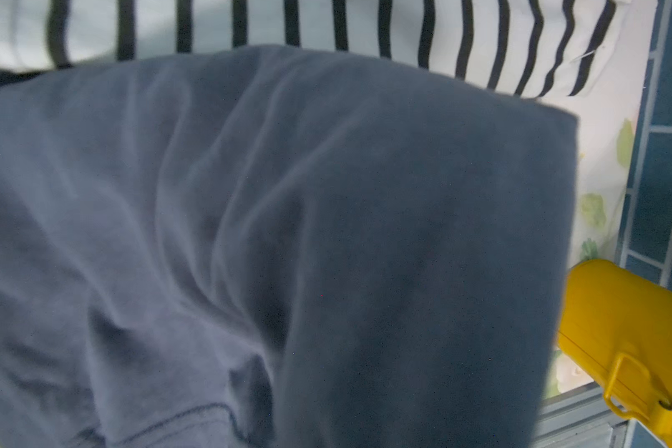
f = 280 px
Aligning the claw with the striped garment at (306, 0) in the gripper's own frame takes 2.7 cm left and 10.8 cm up.
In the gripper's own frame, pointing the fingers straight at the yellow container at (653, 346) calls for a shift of 19.9 cm right and 7.9 cm down.
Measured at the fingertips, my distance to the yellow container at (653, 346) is 22.5 cm.
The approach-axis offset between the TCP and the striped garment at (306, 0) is 8.8 cm.
